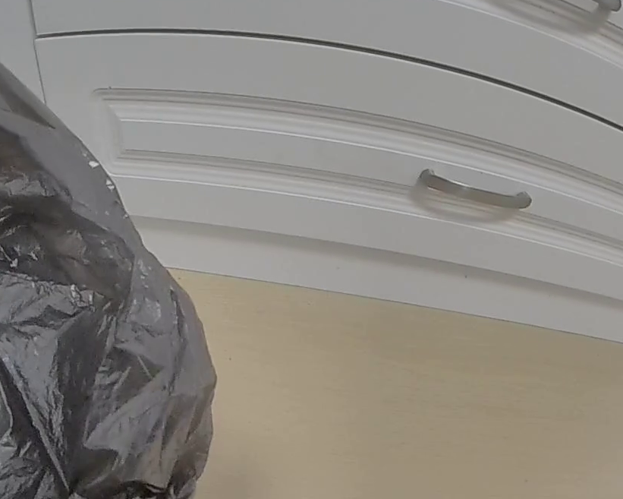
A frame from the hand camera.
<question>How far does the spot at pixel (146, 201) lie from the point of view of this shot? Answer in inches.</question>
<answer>14.8</answer>
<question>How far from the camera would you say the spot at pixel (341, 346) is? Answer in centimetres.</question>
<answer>40.0</answer>
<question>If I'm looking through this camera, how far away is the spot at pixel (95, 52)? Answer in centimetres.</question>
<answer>28.6</answer>
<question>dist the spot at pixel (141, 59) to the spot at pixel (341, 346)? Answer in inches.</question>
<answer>12.8</answer>
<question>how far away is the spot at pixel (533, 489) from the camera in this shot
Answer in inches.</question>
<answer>12.0</answer>
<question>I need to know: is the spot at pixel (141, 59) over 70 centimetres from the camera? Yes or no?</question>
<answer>No</answer>
